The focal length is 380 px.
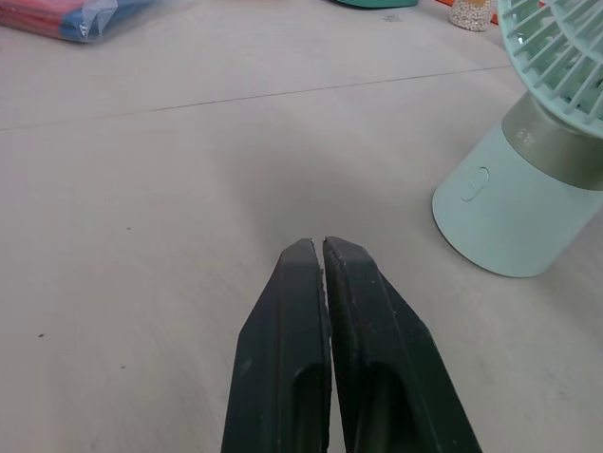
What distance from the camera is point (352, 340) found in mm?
63

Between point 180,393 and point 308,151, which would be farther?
point 308,151

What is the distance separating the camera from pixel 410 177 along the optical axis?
0.847 ft

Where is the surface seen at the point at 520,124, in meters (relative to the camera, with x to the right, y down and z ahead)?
(0.110, -0.051, 0.186)

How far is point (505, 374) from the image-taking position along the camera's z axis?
6.66 inches

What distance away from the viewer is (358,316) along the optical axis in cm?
6.5

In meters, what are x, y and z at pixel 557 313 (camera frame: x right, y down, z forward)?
(0.139, 0.047, 0.200)

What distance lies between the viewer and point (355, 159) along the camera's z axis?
0.264 m

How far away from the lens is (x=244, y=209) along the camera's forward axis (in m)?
0.216

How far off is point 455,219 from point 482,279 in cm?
3.7

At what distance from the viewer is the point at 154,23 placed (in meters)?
0.369

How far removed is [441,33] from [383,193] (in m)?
0.366

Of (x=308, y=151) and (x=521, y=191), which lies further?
(x=308, y=151)

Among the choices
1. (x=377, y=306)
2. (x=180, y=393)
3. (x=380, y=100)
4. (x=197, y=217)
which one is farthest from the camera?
(x=380, y=100)

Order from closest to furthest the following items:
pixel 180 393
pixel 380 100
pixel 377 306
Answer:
pixel 377 306
pixel 180 393
pixel 380 100

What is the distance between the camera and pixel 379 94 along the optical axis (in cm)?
33.6

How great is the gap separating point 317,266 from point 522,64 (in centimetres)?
14.3

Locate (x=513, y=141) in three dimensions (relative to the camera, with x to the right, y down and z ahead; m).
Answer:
(0.108, -0.044, 0.190)

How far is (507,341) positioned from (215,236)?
0.515 ft

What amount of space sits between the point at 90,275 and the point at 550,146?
0.226 meters

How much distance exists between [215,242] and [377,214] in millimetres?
99

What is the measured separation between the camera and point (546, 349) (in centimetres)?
18.2

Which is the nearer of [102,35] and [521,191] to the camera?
[521,191]
